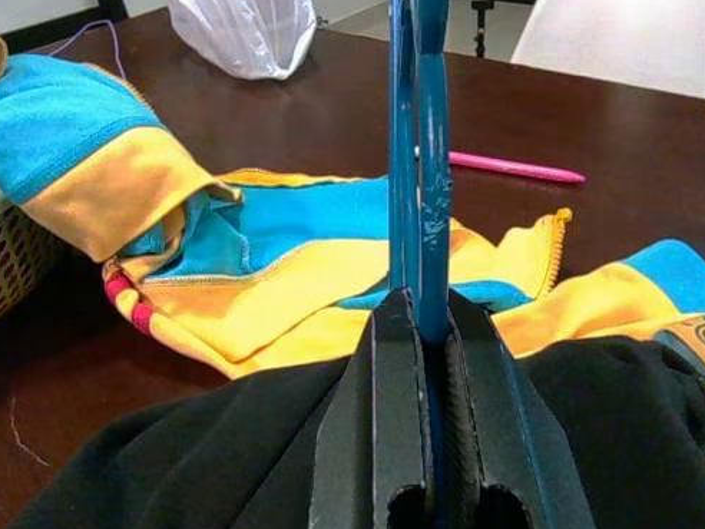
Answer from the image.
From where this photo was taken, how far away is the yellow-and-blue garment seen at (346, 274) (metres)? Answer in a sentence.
The distance between the lens and the yellow-and-blue garment seen at (346, 274) is 0.344 metres.
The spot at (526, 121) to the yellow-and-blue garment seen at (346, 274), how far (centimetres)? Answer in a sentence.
Measured point to point, the spot at (526, 121) and the yellow-and-blue garment seen at (346, 274) are 26.5 centimetres apart.
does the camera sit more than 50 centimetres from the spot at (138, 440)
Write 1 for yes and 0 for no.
0
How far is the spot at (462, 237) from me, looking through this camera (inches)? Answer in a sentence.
From where the picture was taken, the spot at (462, 237) is about 14.3 inches away.
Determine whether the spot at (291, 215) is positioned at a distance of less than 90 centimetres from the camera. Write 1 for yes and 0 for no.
1
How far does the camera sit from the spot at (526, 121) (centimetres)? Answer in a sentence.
The distance from the camera to the spot at (526, 121) is 50.7 centimetres.
